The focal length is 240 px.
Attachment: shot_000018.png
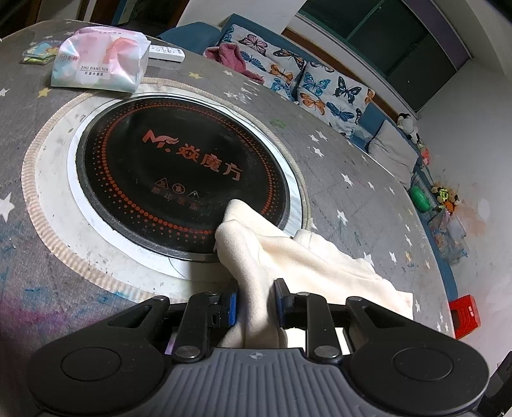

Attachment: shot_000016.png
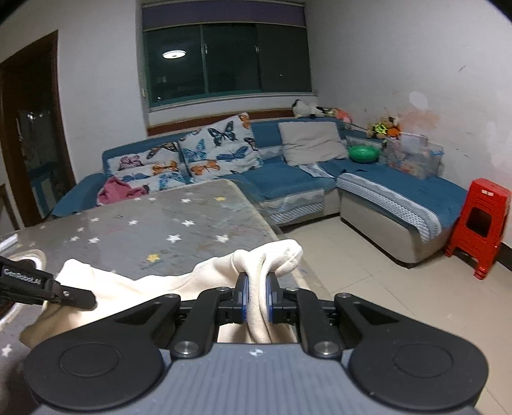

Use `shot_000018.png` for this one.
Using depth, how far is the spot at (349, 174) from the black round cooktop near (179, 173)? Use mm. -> 327 mm
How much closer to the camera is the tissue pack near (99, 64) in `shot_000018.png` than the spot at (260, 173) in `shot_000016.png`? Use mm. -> 1604 mm
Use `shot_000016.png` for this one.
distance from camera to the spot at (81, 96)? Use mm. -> 1431 mm
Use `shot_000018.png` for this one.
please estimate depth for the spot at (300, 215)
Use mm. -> 274 mm
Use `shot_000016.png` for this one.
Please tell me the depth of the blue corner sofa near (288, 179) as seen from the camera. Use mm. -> 1634 mm
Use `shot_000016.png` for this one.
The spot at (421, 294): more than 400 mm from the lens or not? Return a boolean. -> True
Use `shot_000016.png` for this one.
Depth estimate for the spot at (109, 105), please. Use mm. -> 1583 mm
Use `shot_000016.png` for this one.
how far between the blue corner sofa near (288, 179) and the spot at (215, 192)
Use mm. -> 1127 mm
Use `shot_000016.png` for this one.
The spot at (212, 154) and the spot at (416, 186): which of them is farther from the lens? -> The spot at (212, 154)
